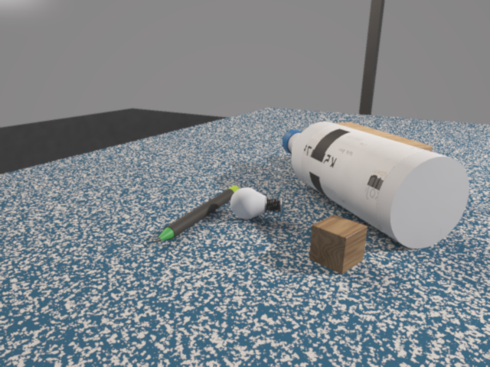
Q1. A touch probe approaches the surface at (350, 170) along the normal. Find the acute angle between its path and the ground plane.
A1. 22°

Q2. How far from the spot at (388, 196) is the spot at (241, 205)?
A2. 4.5 inches

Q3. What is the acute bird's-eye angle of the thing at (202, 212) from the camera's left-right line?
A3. 64°

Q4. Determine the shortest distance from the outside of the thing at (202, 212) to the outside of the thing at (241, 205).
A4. 0.6 inches

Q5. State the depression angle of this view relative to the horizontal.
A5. 18°

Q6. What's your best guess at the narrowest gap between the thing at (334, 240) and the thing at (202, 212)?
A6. 3.9 inches

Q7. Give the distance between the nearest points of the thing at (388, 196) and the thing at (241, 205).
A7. 1.7 inches

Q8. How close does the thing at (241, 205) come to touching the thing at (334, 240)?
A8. 2.1 inches

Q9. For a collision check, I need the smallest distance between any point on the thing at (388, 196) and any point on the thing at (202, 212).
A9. 2.5 inches

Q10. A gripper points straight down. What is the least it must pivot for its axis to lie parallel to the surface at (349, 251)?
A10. 0°

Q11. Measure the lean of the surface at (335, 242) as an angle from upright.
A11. 0°

